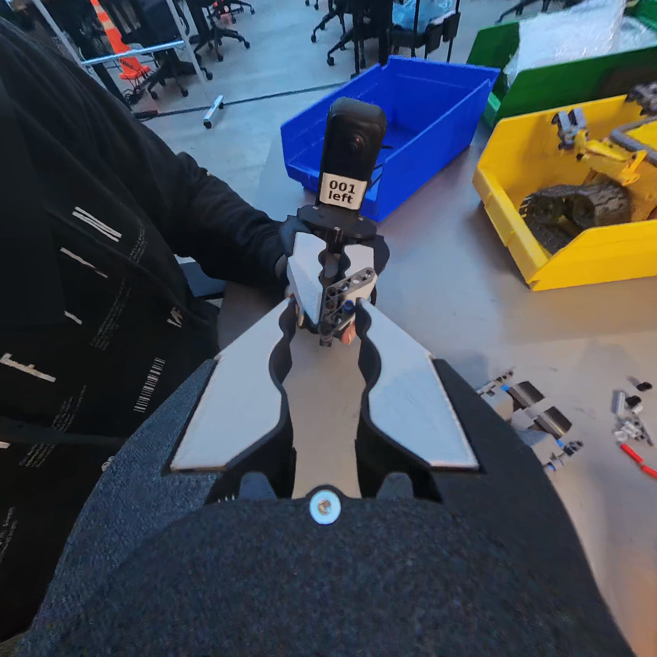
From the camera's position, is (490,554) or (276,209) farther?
(276,209)

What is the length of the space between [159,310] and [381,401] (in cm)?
26.5

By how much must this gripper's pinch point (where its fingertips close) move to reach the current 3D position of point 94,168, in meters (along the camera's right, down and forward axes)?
(-0.209, -0.129, 0.094)

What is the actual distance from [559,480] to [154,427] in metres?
0.316

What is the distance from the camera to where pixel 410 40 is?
1622 mm

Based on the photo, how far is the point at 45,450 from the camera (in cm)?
18.0

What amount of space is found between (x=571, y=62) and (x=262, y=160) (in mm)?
1968

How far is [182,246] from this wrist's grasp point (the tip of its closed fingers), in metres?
0.338

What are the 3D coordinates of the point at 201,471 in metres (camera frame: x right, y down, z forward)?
(-0.028, 0.032, 0.062)

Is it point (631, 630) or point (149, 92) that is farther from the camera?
point (149, 92)

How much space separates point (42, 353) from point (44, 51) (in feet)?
0.884

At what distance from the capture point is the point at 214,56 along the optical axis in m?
3.371

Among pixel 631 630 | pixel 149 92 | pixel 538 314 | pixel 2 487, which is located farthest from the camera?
pixel 149 92

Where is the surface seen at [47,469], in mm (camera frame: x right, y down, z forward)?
(-185, 93, 181)

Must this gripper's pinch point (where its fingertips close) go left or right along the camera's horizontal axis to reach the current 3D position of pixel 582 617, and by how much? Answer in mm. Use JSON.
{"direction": "right", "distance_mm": 39}

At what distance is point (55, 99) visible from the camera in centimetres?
22.8

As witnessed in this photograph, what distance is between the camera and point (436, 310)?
0.344 meters

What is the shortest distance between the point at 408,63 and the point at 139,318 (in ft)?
2.024

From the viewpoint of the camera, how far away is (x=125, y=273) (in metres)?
0.244

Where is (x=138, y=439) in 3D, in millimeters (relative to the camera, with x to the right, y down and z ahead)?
(-47, 27, 68)

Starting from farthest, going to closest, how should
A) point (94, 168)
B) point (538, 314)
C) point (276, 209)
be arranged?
point (276, 209), point (538, 314), point (94, 168)

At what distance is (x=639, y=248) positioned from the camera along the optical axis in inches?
10.64

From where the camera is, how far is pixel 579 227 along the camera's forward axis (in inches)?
13.56

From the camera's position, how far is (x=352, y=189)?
0.247 meters

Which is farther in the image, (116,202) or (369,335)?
(116,202)

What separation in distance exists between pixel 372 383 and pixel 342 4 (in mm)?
3578

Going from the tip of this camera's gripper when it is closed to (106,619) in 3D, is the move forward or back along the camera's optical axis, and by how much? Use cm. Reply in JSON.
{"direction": "back", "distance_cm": 11.4}
